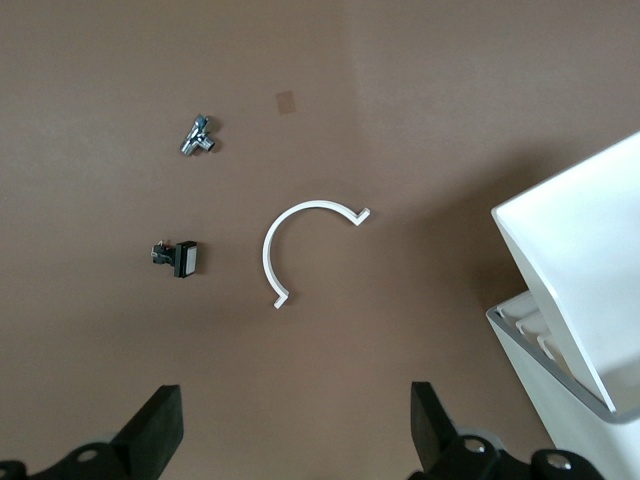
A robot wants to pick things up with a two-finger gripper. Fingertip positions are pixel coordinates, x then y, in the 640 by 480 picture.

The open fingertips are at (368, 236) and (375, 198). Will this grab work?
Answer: No

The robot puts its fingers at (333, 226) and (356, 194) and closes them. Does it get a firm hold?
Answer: Yes

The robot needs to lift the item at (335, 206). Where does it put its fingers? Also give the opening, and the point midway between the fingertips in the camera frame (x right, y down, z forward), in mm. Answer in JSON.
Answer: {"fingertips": [[345, 223], [346, 199]], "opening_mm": 36, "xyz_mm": [33, -48, 569]}

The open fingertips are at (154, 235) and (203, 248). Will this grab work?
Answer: Yes

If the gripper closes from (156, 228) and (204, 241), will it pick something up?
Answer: No

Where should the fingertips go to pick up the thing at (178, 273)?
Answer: [[177, 282], [182, 230]]

